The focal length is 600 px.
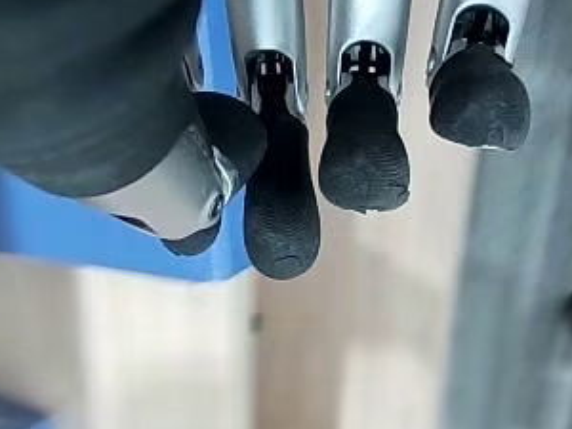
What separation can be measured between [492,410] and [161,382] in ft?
1.788

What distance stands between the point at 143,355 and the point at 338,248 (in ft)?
1.308

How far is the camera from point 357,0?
122mm

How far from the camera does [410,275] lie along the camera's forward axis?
26.14 inches

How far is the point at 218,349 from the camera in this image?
293 millimetres

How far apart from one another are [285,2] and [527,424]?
0.725 meters

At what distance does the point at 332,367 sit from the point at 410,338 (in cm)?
11.0

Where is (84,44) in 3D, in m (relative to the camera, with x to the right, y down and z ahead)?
(-0.018, -0.016, 0.053)

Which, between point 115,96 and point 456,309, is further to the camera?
point 456,309

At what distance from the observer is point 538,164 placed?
64.0 centimetres

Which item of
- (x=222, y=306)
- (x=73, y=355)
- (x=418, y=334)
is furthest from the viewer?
(x=418, y=334)

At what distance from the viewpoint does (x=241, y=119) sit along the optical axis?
107mm

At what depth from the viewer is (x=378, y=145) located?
123 millimetres

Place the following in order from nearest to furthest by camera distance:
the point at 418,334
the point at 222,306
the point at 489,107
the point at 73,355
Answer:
the point at 489,107 < the point at 222,306 < the point at 73,355 < the point at 418,334

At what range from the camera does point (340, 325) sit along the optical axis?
0.722 m

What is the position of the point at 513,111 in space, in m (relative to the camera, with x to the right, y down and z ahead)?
(0.045, -0.021, 0.122)

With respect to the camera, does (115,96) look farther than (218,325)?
No

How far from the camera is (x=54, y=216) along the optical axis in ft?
0.831

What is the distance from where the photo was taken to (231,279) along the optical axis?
0.276m

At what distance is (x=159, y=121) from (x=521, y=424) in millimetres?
762

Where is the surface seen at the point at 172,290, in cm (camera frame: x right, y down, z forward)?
(-5.7, 3.8, 29.5)

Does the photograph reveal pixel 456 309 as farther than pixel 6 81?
Yes
